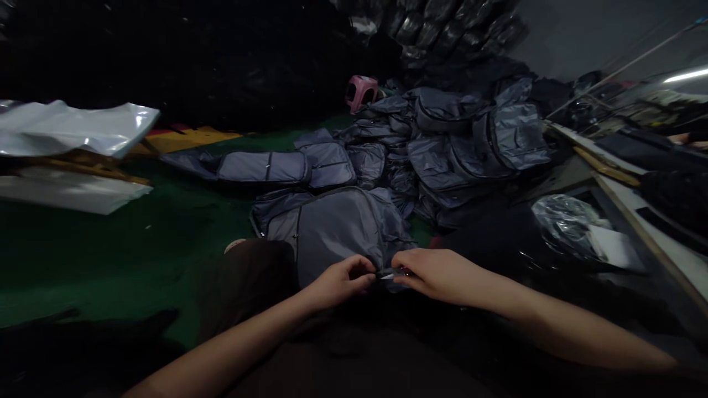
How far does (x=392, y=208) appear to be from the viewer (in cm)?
42.1

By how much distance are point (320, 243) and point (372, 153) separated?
1014mm

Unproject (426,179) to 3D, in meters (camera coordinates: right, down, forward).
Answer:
(0.410, -0.175, 1.058)

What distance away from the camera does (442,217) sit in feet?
3.87

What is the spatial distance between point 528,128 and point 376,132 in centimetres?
90.4

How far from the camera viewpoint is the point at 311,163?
1.18 m

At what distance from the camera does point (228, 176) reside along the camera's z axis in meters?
0.97

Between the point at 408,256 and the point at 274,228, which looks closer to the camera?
the point at 408,256

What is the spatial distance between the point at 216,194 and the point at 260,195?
231 millimetres

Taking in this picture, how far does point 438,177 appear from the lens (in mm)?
1046

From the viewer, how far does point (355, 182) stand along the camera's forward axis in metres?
1.18

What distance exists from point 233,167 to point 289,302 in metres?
1.08

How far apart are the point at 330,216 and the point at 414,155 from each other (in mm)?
876

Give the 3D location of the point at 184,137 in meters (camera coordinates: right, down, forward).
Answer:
(-1.215, -0.588, 1.209)

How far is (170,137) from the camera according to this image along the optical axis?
1163mm

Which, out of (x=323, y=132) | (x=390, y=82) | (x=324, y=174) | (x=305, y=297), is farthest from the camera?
(x=390, y=82)

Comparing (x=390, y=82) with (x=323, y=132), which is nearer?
(x=323, y=132)

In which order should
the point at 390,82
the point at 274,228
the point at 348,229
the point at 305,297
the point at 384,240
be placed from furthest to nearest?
the point at 390,82
the point at 274,228
the point at 348,229
the point at 384,240
the point at 305,297

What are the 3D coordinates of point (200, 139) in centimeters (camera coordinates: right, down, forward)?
(-114.7, -59.0, 126.2)

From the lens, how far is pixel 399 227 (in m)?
0.40

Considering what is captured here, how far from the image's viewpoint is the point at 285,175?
3.351 ft

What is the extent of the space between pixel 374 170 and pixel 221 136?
1.23m
